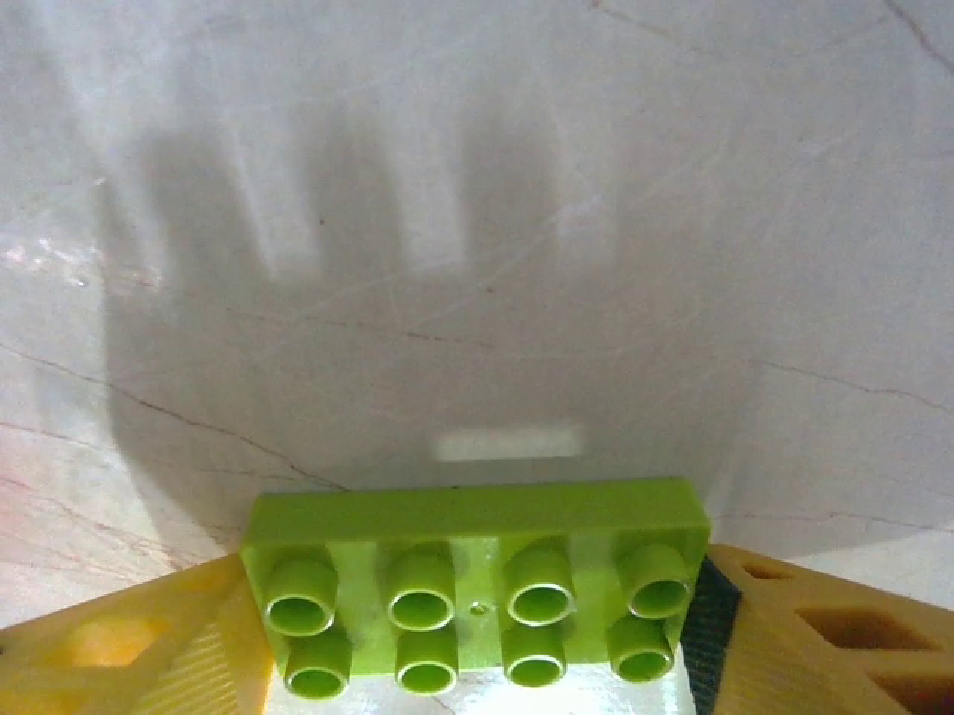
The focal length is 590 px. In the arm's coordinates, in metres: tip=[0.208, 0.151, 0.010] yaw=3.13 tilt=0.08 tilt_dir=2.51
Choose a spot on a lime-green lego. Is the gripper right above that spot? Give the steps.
Lime-green lego: at (419, 587)
Spot straight below the gripper: (479, 580)
Error right in the image ~ -0.009 m
Error up in the image ~ 0.012 m
Image right, in the arm's axes = (cos(yaw), sin(yaw)) = (cos(3.13), sin(3.13)) = (-1.000, 0.012)
Image up, in the arm's axes = (-sin(yaw), cos(yaw)) = (-0.012, -1.000)
Move = error right * image right + error up * image up = -0.009 * (-1.000, 0.012) + 0.012 * (-0.012, -1.000) = (0.009, -0.012) m
Target = tip + move = (0.208, 0.151) + (0.009, -0.012) = (0.217, 0.139) m
Distance to move = sqrt(0.009**2 + (-0.012)**2) = 0.015 m
Lined up (within 0.02 m)? 0.015 < 0.02, so yes
